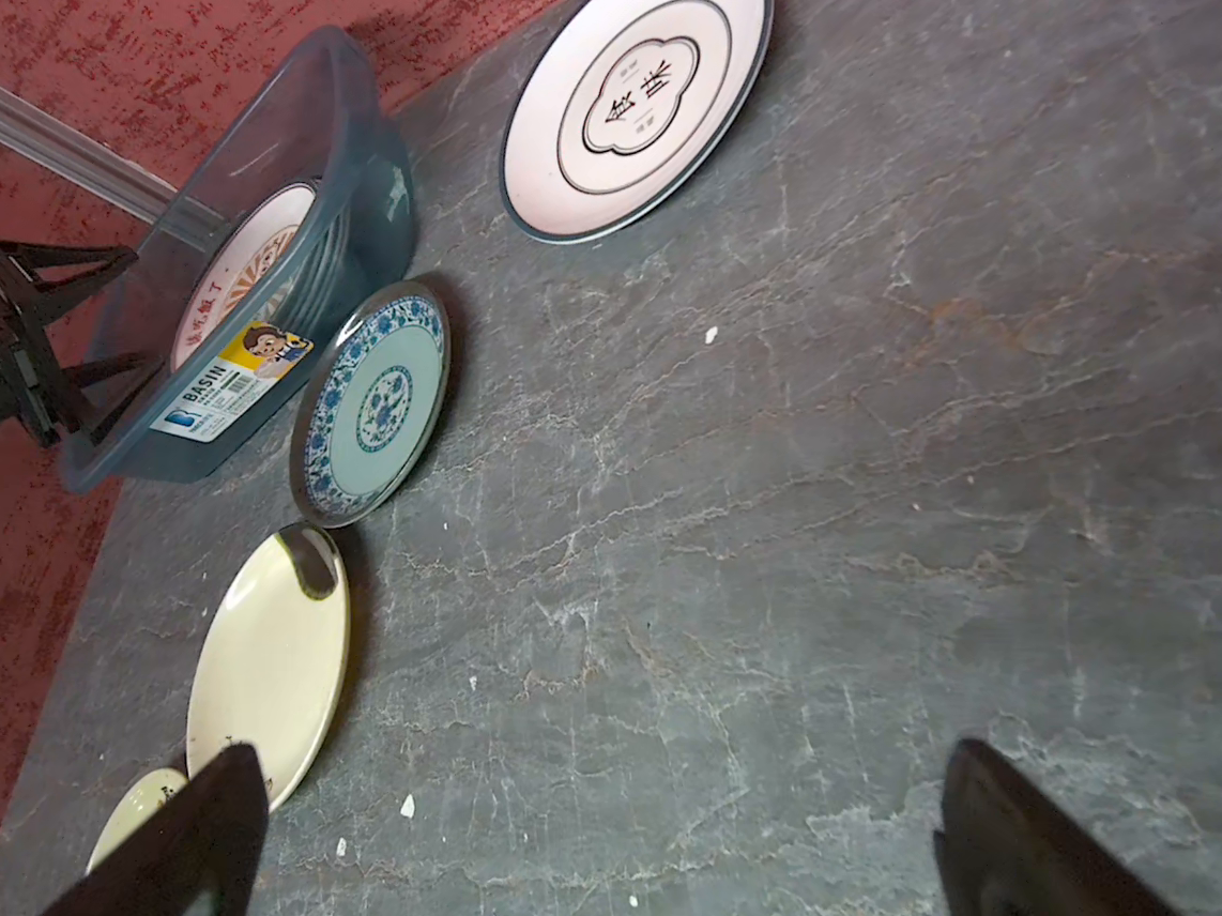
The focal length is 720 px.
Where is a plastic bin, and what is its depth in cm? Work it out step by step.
Location: (350, 234)
Edges: (84, 491), (384, 117)
Size in pixels = √((384 - 84)² + (491 - 117)²) = 479 px
Real size ≈ 32.9 cm
Depth = focal length · real size / size in pixels = 720 · 32.9 / 479 = 49.5 cm
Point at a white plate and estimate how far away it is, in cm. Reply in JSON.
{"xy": [636, 92], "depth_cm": 40.4}
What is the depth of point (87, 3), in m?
0.599
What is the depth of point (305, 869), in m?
0.354
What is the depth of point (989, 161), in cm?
26.4
